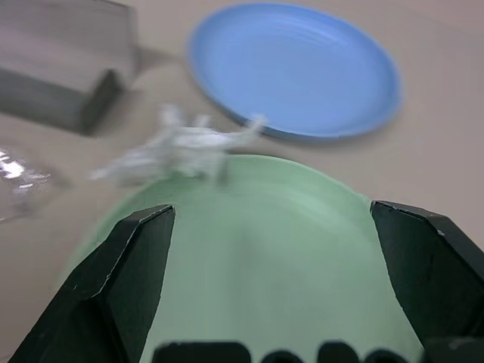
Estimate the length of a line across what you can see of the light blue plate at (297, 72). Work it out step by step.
Real span: about 18.3 cm
Endpoints: (189, 54), (399, 90)
Apparent span = sqrt((399 - 189)^2 + (90 - 54)^2) = 213 px
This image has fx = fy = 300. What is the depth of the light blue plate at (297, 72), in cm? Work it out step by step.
Distance = focal length * real span / apparent span = 300 * 18.3 / 213 = 25.8 cm
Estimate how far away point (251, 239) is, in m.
0.179
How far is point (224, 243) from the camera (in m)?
0.175
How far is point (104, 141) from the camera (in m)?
0.200
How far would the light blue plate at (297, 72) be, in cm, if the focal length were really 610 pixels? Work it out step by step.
Distance = focal length * real span / apparent span = 610 * 18.3 / 213 = 52.4 cm
